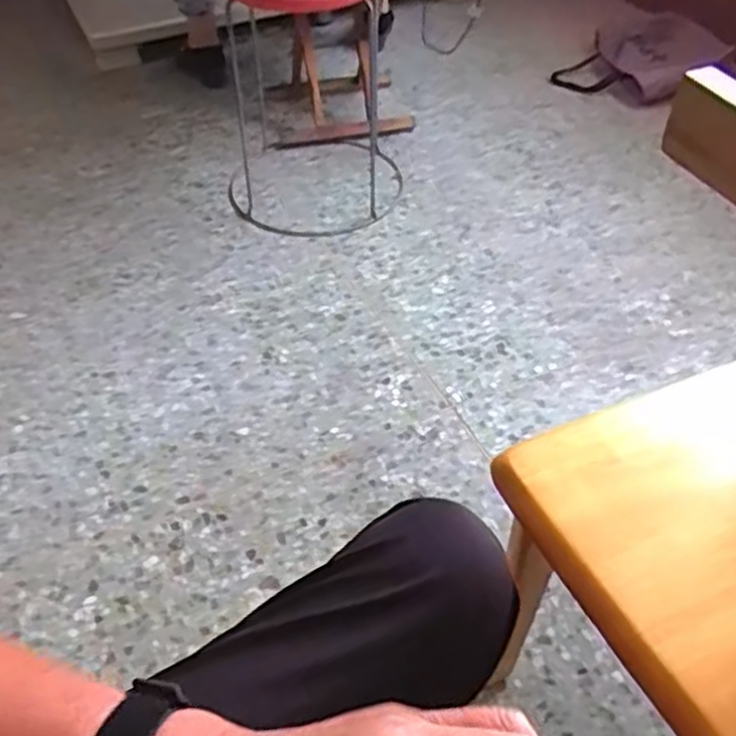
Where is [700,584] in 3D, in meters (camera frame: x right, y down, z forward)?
(0.226, 0.147, 0.511)

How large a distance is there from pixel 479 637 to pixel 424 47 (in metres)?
2.00

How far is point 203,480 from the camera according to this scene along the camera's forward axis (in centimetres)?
110.7

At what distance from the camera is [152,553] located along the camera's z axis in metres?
1.01

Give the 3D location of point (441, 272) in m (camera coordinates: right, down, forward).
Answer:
(0.137, -0.177, 1.441)

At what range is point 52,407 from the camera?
1.21 m

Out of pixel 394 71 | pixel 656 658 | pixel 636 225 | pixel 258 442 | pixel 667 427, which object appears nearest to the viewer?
pixel 656 658

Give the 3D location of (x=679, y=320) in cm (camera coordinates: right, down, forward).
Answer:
(54.0, -8.1, 134.0)

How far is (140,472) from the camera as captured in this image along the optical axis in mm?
1111

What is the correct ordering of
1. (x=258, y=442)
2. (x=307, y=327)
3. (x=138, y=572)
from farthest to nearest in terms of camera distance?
(x=307, y=327)
(x=258, y=442)
(x=138, y=572)

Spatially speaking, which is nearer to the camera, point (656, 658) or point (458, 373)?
point (656, 658)

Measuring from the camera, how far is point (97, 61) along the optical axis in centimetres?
204.4

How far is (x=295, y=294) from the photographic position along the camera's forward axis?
4.648 feet

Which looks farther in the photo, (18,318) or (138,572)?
(18,318)

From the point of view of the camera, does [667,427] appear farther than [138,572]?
No

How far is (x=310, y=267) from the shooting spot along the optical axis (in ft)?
4.86

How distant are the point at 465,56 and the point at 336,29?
359 mm

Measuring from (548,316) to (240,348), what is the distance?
1.768 feet

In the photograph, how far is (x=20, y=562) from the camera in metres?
1.01

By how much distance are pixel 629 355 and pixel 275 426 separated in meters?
0.59

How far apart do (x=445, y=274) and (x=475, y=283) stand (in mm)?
61

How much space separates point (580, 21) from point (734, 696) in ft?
6.42

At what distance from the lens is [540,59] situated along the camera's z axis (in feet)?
6.81
